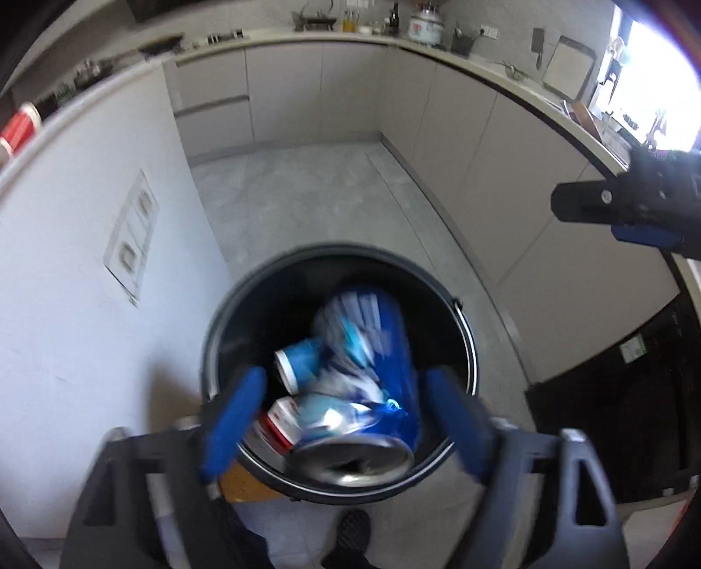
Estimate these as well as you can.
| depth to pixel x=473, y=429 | 7 centimetres |
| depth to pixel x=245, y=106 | 121 centimetres |
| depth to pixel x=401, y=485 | 16 centimetres |
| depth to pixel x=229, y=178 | 137 centimetres |
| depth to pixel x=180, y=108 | 106 centimetres |
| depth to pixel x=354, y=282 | 30 centimetres |
